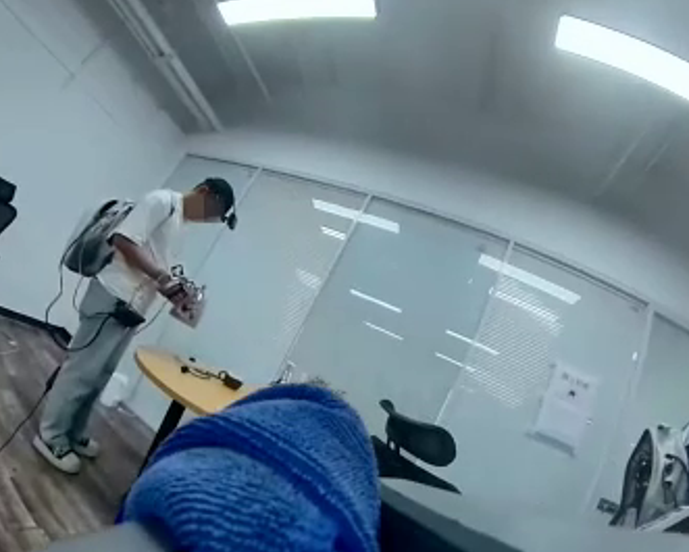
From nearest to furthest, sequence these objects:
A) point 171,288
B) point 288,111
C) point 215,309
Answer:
point 171,288 < point 215,309 < point 288,111

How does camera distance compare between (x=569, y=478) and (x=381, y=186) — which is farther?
(x=381, y=186)

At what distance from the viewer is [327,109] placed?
2990 millimetres

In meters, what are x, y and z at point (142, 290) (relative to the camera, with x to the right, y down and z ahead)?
(-0.908, 0.043, 1.271)

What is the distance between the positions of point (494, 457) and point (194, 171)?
3586mm

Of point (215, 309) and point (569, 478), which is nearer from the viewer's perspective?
point (569, 478)

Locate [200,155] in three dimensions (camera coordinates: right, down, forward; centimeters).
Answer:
(-150.9, -132.6, 314.9)

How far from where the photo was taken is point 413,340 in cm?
195.7

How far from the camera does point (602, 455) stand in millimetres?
1426

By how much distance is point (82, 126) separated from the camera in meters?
2.250

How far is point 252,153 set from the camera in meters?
2.972

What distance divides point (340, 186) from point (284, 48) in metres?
1.410

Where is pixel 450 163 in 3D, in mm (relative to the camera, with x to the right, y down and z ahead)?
(857, -930, 2483)

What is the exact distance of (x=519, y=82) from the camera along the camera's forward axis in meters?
2.197

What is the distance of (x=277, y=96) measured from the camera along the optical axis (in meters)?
3.137

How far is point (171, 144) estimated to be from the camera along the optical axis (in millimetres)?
3192

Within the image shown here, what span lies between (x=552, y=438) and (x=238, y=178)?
3232 mm

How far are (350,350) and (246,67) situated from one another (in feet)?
9.037

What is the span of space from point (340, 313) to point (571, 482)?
6.066ft

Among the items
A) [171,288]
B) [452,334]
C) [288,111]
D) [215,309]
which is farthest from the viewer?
[288,111]

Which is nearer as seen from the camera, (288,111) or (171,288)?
(171,288)

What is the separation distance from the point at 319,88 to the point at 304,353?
8.454 ft

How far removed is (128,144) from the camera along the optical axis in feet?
8.949
